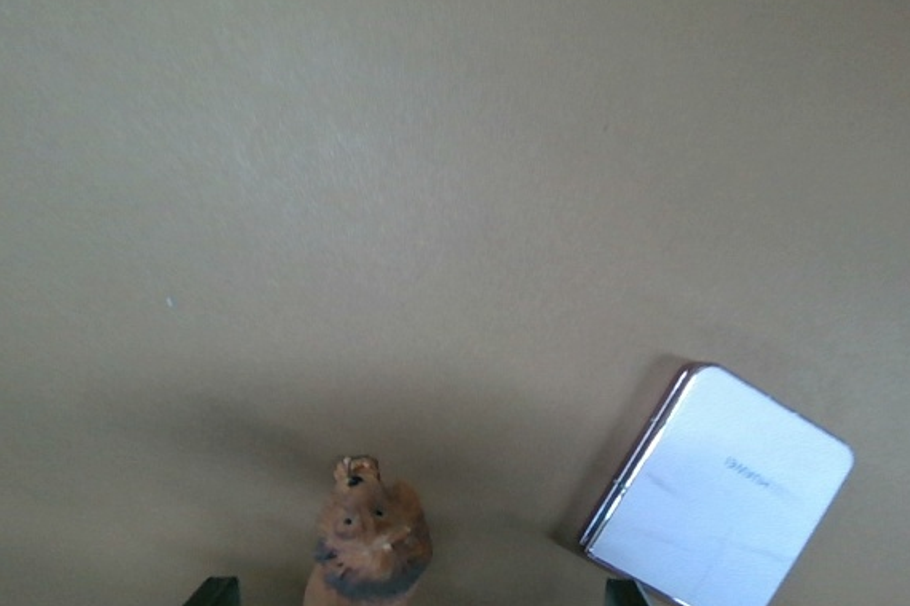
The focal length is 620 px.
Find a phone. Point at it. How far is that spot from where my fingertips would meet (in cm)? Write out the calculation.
Where the fingertips would meet: pixel (424, 593), depth ≈ 16.4 cm
Phone: pixel (719, 496), depth ≈ 23.1 cm
Ahead = object depth - fingertip depth = 23.1 - 16.4 = 6.7 cm
Right of the fingertips ≈ 10.6 cm
Down from the fingertips ≈ -1.1 cm
Distance = sqrt(ahead^2 + right^2 + down^2) = sqrt(6.7^2 + 10.6^2 + (-1.1)^2) = 12.6 cm
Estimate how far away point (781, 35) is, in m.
0.229
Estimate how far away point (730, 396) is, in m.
0.228
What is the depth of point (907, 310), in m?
0.249
